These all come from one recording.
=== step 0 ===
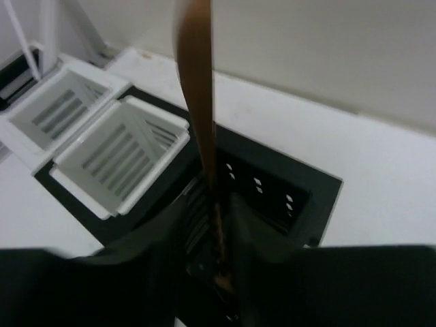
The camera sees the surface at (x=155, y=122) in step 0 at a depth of 214 mm.
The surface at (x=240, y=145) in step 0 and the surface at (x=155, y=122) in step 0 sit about 79 mm from each other.
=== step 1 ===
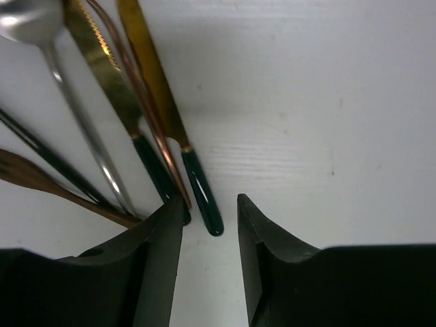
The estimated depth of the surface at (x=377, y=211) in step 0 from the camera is 258 mm.
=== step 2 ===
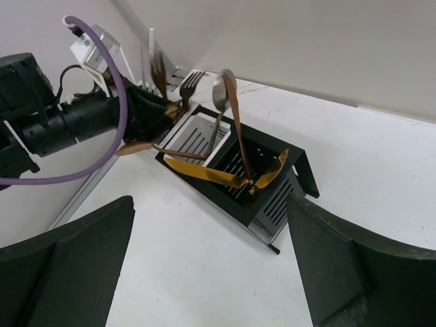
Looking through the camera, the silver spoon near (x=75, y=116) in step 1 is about 179 mm away.
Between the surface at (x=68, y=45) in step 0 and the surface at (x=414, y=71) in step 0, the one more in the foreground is the surface at (x=414, y=71) in step 0.
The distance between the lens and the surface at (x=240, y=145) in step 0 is 173 mm.
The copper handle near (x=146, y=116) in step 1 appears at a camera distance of 181 mm.
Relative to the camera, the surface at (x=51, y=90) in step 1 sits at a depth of 172 mm.
